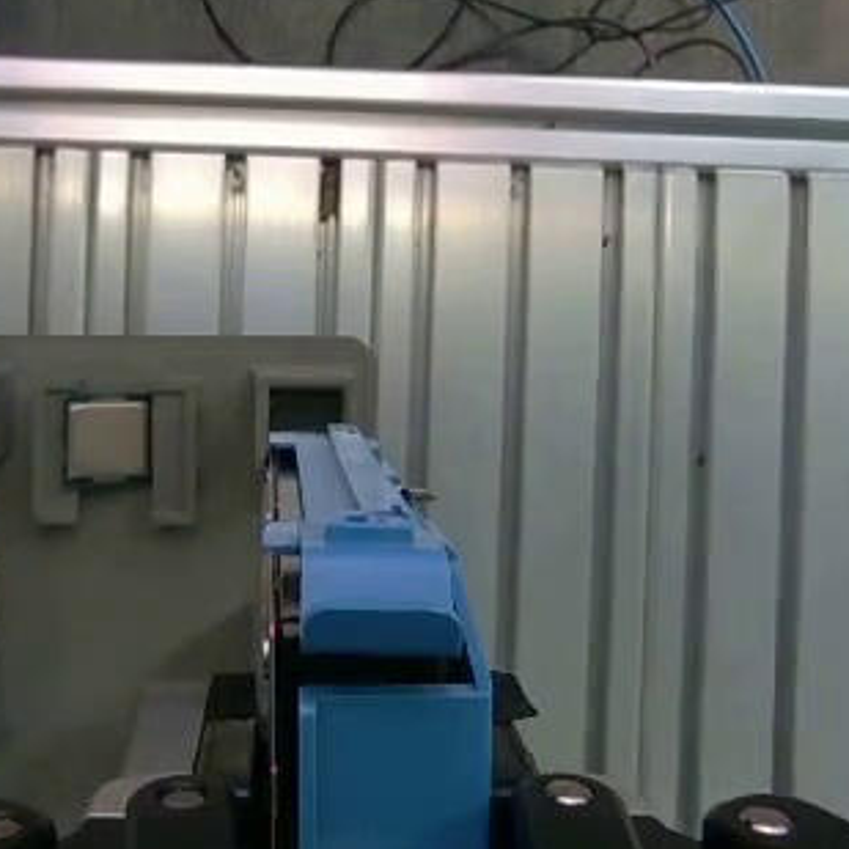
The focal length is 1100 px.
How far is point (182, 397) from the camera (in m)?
0.441
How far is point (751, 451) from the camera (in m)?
0.461
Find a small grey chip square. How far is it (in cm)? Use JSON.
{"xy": [103, 438], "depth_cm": 43.7}
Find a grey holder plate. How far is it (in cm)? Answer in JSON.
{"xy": [114, 583], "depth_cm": 44.6}
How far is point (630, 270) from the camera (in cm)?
46.2
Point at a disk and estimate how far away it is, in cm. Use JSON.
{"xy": [347, 526], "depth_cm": 13.3}
